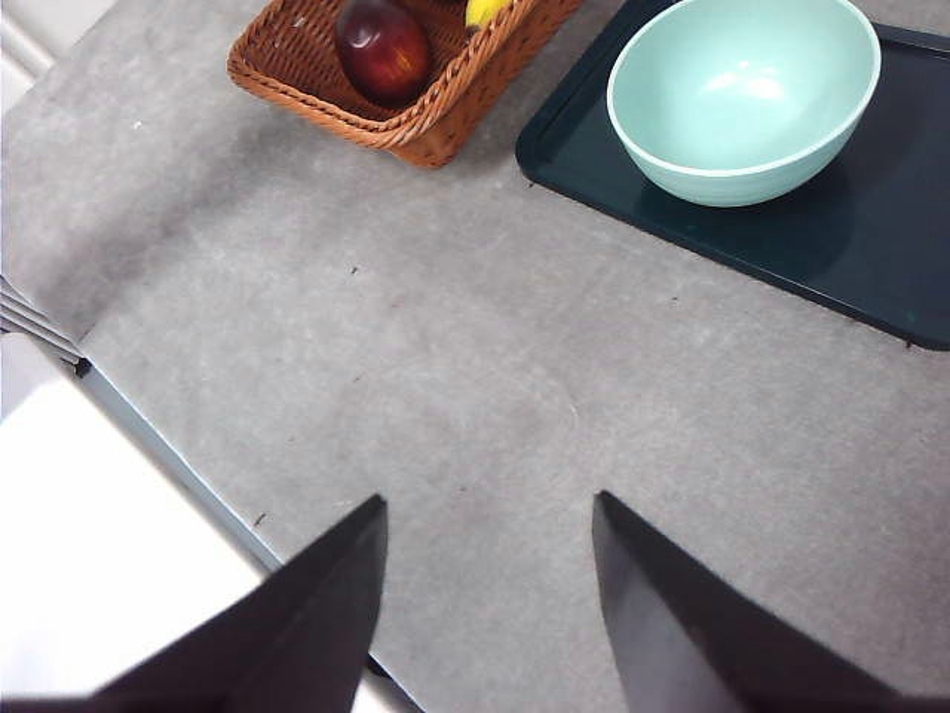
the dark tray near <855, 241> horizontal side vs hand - right
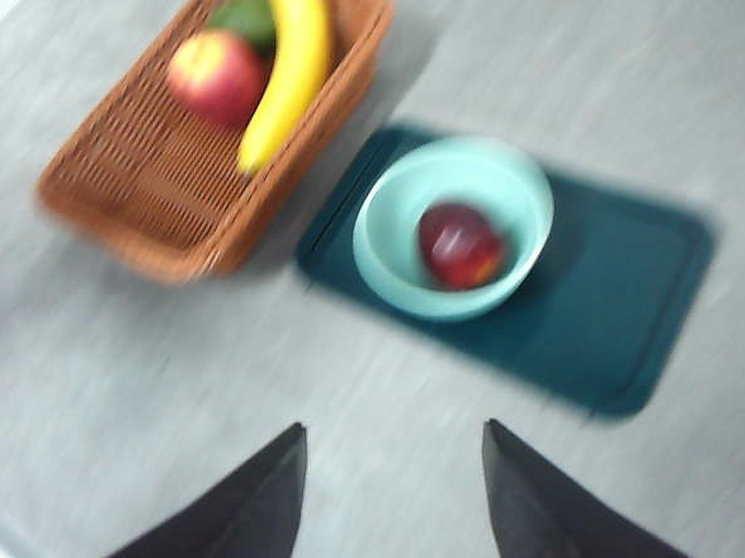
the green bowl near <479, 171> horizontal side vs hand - right
